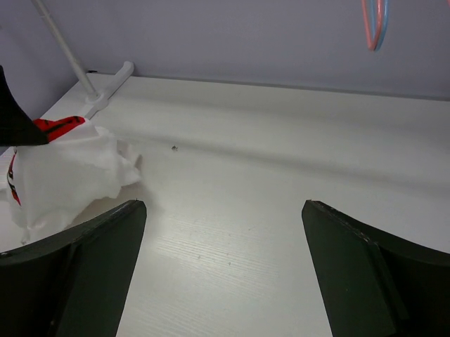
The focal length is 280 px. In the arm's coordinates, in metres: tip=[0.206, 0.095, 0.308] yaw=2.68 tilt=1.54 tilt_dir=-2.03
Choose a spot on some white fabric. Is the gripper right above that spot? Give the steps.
White fabric: at (85, 166)
Going straight down, the gripper lands at: (261, 320)
Offset right in the picture ≈ -0.264 m
Offset up in the picture ≈ 0.209 m
Picture right, in the arm's axes = (cos(yaw), sin(yaw)) = (cos(2.68), sin(2.68)) = (-0.895, 0.445)
Picture up, in the arm's axes = (-sin(yaw), cos(yaw)) = (-0.445, -0.895)
Move = offset right × picture right + offset up × picture up = -0.264 × (-0.895, 0.445) + 0.209 × (-0.445, -0.895) = (0.143, -0.305) m
New position = tip + move = (0.206, 0.095) + (0.143, -0.305) = (0.349, -0.210) m
Length of the move = √(0.143² + (-0.305)²) = 0.337 m
Lined up (within 0.02 m)? 0.337 ≥ 0.02, so no
